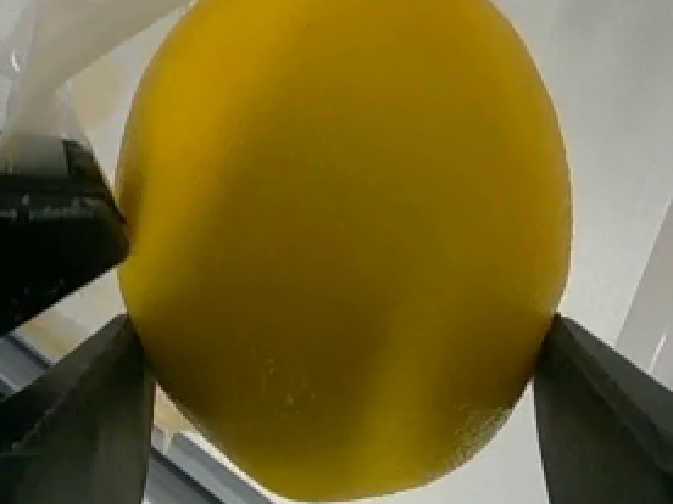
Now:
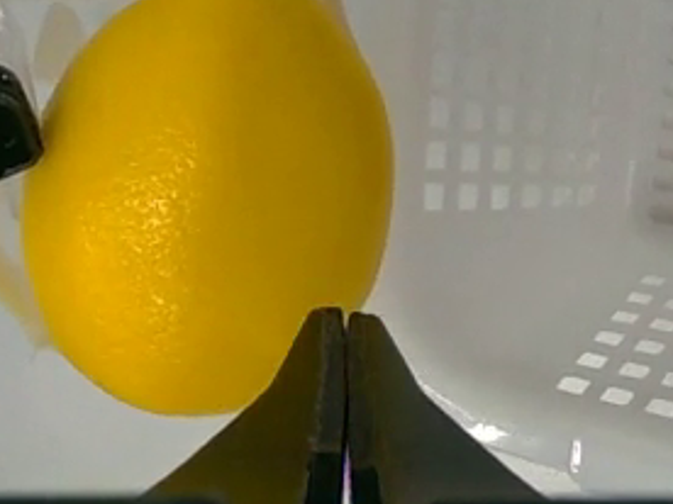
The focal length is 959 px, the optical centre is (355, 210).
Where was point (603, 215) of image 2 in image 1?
out of view
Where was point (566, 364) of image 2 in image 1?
out of view
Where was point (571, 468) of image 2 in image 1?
out of view
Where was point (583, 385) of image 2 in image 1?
out of view
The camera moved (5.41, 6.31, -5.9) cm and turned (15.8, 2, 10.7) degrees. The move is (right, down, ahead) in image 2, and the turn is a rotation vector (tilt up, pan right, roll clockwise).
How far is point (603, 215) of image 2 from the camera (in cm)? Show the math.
Same point in image 1: out of view, so can't triangulate
Depth by eye ≈ 29.5 cm
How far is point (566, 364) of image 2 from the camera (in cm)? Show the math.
Same point in image 1: out of view, so can't triangulate
Depth by eye ≈ 23.2 cm
